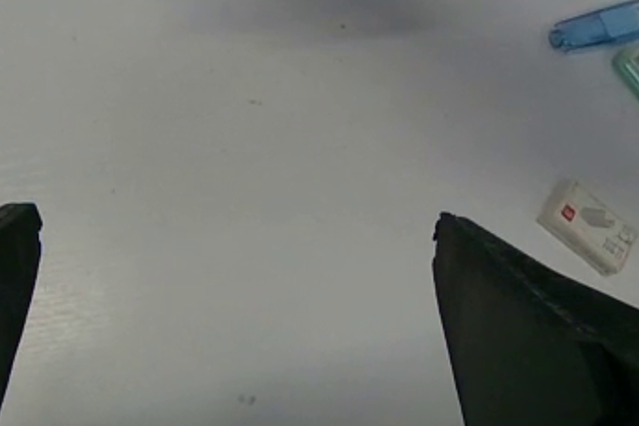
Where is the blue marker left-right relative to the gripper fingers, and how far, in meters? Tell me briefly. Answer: 0.230 m right, approximately.
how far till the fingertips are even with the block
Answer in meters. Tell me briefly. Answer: About 0.152 m along the axis.
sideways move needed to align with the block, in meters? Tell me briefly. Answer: Best guess: 0.197 m right.
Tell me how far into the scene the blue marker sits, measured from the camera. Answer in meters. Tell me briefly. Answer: Somewhere near 0.477 m.
